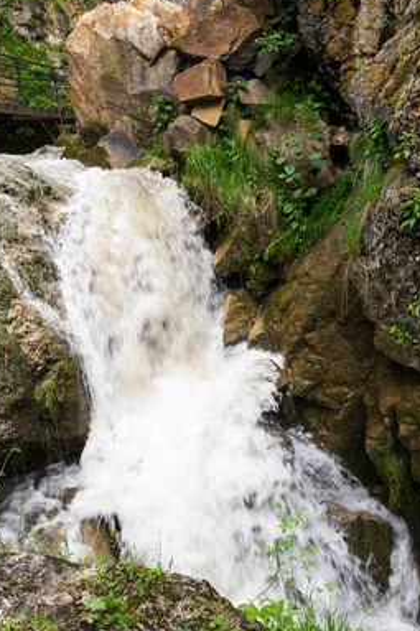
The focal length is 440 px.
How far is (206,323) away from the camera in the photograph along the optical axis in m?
5.81

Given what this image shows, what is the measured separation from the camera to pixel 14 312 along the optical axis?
4509 mm

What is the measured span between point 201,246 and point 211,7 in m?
3.89

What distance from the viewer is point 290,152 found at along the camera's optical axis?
5.91 meters

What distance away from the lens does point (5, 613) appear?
160 cm

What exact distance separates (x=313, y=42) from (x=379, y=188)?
3286 millimetres

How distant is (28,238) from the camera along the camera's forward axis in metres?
5.27

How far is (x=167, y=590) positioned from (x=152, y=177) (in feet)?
20.3

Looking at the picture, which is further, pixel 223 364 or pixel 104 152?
pixel 104 152

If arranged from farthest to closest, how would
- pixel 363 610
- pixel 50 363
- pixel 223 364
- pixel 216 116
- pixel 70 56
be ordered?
pixel 70 56 > pixel 216 116 > pixel 223 364 > pixel 50 363 > pixel 363 610

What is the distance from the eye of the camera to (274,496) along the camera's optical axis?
406 cm

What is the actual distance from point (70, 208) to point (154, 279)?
5.07 feet

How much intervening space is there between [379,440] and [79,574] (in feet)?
10.8

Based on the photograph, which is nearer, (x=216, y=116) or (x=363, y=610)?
(x=363, y=610)

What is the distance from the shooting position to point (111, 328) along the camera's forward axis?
17.1 ft

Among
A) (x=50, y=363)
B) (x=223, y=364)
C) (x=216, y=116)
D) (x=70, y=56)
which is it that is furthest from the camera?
(x=70, y=56)

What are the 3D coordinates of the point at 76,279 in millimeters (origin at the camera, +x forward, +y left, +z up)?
(5349, 1613, 412)

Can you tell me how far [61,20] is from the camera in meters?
15.2

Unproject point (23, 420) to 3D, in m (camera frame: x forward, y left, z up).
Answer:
(4.17, 1.82, -1.04)

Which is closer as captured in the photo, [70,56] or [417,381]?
[417,381]

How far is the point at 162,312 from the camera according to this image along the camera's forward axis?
559cm

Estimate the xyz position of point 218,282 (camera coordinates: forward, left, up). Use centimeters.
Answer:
(613, -11, 42)

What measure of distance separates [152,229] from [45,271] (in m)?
1.61
